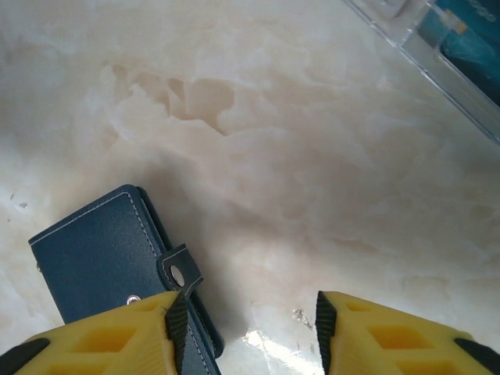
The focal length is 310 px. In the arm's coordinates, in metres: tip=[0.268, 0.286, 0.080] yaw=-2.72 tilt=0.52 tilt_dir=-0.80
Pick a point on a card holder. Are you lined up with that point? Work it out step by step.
Card holder: at (102, 250)
Where the gripper would land: (276, 262)
Gap right in the picture ≈ -0.081 m
Gap up in the picture ≈ 0.010 m
Picture right, in the arm's axes = (cos(yaw), sin(yaw)) = (cos(-2.72), sin(-2.72)) = (-0.912, -0.409)
Picture up, in the arm's axes = (-sin(yaw), cos(yaw)) = (0.409, -0.912)
Move = gap right × picture right + gap up × picture up = -0.081 × (-0.912, -0.409) + 0.010 × (0.409, -0.912) = (0.078, 0.024) m
New position = tip + move = (0.268, 0.286) + (0.078, 0.024) = (0.346, 0.310) m
Length of the move = √(0.078² + 0.024²) = 0.082 m
Lined up (within 0.02 m)? 0.082 ≥ 0.02, so no
